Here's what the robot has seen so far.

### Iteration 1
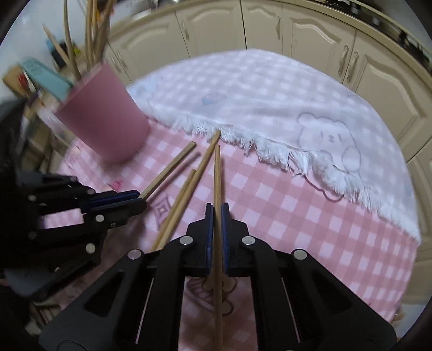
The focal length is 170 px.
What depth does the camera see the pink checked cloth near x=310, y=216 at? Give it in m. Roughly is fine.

0.12

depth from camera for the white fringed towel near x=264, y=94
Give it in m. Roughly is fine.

0.19

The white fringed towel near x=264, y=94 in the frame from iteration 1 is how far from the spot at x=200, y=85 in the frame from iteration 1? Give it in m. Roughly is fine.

0.09


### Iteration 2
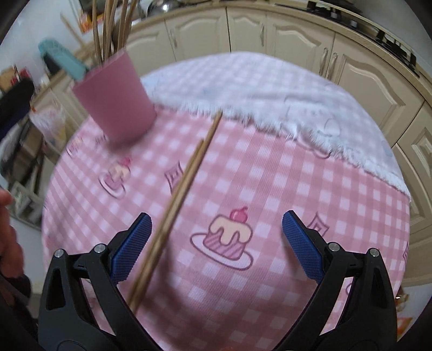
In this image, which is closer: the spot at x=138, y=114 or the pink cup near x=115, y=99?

pink cup near x=115, y=99

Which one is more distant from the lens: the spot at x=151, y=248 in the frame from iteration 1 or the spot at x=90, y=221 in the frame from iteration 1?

spot at x=151, y=248 in the frame from iteration 1

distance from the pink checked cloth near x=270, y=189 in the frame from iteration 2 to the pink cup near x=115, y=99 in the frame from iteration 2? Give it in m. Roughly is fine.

0.19

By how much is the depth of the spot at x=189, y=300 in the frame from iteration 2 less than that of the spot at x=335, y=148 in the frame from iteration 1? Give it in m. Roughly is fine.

0.03

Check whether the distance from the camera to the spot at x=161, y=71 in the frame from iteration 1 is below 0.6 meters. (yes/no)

Yes

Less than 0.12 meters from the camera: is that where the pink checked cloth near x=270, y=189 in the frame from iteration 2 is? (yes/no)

No

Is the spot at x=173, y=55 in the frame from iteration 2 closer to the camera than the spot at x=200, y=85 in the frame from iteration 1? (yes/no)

No

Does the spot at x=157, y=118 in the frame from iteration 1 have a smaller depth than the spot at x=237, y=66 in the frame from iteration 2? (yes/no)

Yes

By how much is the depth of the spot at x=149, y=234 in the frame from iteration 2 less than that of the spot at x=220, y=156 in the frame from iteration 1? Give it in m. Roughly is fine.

0.06

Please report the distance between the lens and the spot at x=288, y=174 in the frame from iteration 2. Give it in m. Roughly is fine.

0.15

